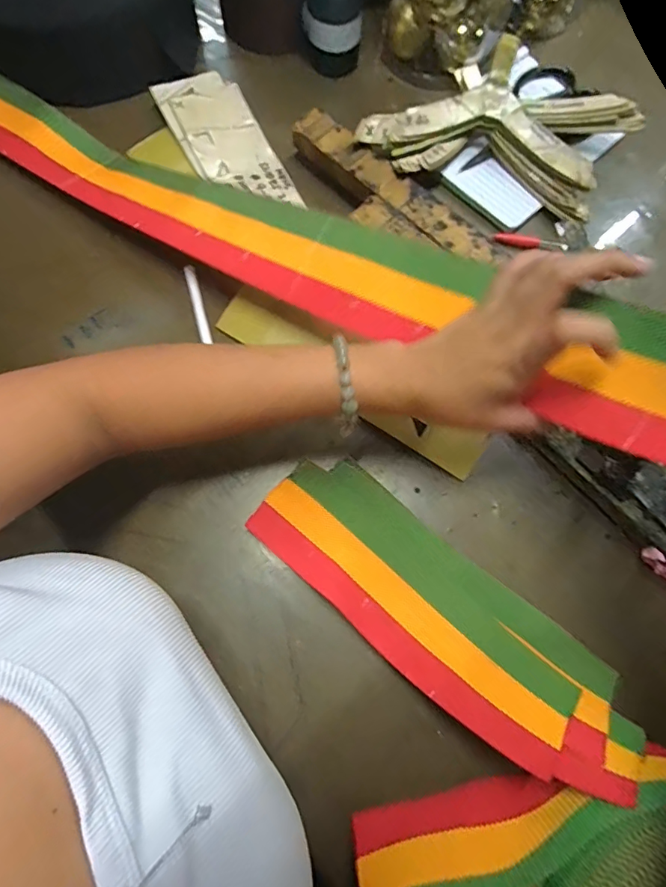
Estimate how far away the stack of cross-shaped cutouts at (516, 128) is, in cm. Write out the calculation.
Opposite edges: (377, 114), (585, 224)
True span: about 23.3 cm
Span in pixels = sqrt((585 - 377)^2 + (224 - 114)^2) = 235 px
Focal length: about 460 px
Distance from the camera = focal length * true span / span in pixels = 460 * 23.3 / 235 = 45.6 cm
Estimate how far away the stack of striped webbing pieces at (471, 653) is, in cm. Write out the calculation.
Opposite edges: (274, 487), (638, 777)
True span: about 33.9 cm
Span in pixels = sqrt((638 - 274)^2 + (777 - 487)^2) = 465 px
Distance from the camera = focal length * true span / span in pixels = 460 * 33.9 / 465 = 33.5 cm
